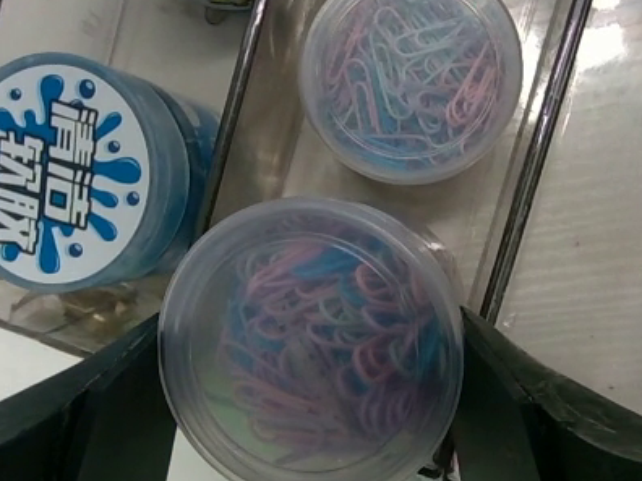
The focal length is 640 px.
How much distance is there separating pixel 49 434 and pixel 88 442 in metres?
0.01

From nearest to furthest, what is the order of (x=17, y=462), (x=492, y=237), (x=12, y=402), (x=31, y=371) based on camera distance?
(x=17, y=462) → (x=12, y=402) → (x=492, y=237) → (x=31, y=371)

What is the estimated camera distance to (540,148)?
209mm

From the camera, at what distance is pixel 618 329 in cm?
20.7

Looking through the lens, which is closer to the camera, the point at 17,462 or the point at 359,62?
the point at 17,462

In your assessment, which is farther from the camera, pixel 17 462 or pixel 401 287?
pixel 401 287

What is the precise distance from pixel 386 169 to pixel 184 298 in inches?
2.73

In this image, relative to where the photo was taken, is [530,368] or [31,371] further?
[31,371]

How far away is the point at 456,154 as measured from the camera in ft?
0.55

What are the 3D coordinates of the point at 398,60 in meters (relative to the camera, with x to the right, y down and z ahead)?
(0.020, -0.047, 0.165)

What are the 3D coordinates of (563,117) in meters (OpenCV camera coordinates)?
(0.080, -0.041, 0.208)

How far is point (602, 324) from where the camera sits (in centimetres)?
20.8

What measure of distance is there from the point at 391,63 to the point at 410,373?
0.08 metres

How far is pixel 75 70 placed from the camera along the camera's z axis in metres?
0.17

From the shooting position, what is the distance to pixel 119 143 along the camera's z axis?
16.3 centimetres

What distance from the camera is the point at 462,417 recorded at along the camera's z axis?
0.13 m

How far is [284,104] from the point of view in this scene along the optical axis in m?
0.20

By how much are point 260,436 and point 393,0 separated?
112 mm

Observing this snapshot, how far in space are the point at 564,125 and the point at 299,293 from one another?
0.13 m

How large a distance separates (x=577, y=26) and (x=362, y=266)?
0.14m

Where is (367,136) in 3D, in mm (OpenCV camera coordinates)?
(12, -27, 168)

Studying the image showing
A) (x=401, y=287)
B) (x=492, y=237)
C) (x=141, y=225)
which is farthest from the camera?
(x=492, y=237)

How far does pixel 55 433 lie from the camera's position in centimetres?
8.2
